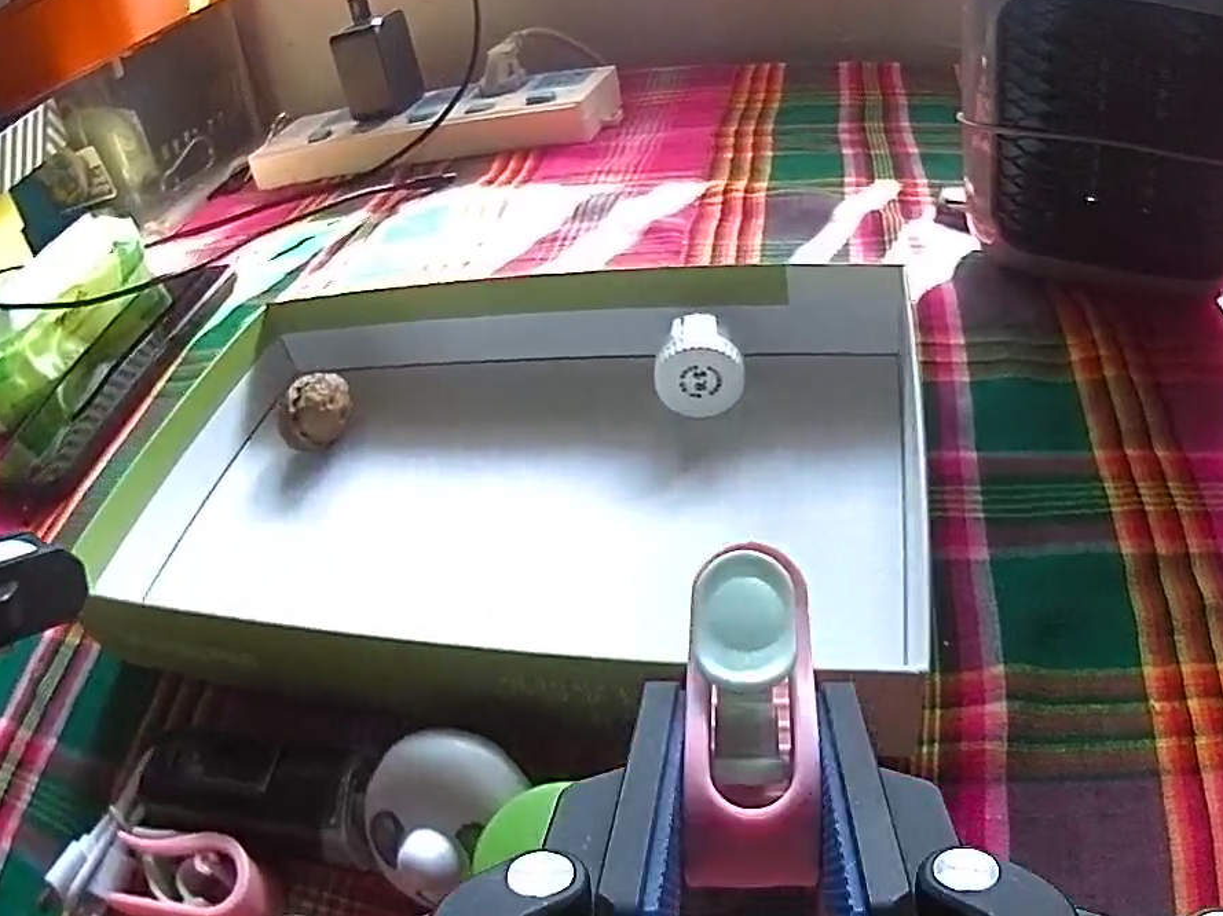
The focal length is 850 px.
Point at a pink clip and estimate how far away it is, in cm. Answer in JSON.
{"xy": [749, 594], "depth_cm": 11.9}
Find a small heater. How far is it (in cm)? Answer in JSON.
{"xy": [1124, 73], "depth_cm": 23.1}
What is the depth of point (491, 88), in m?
0.462
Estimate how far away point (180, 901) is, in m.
0.151
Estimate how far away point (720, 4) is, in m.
0.533
